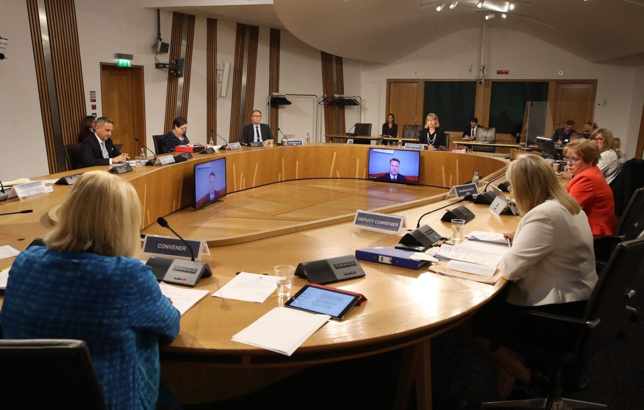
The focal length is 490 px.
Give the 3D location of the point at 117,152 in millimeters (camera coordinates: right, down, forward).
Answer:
(-2255, -584, 5441)

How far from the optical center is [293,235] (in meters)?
2.59

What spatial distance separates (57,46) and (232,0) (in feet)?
8.66

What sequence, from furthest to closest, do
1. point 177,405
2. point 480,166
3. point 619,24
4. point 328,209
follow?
point 619,24
point 480,166
point 328,209
point 177,405

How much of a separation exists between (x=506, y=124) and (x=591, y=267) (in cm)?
1041

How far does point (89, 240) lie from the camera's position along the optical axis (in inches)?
51.2

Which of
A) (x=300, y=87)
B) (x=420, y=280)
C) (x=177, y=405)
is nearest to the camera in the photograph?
(x=177, y=405)

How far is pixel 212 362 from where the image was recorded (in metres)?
1.44

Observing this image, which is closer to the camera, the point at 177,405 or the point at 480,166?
the point at 177,405

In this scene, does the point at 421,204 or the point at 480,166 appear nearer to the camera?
the point at 421,204

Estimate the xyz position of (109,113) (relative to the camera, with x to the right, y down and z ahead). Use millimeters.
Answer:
(-3350, -1450, 7773)

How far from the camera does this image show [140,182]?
4.10 metres

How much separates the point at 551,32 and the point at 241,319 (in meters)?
10.9

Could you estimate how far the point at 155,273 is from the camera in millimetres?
1909

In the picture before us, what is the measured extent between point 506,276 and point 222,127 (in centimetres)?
835

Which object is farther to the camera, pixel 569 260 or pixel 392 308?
pixel 569 260

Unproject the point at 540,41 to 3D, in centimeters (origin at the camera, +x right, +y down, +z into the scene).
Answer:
(492, -369, 1112)

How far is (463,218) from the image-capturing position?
9.88ft

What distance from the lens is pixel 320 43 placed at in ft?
33.2

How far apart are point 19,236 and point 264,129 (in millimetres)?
5530

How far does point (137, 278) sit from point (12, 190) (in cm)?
266

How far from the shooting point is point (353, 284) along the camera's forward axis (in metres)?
1.93

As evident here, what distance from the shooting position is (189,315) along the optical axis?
1.60 metres
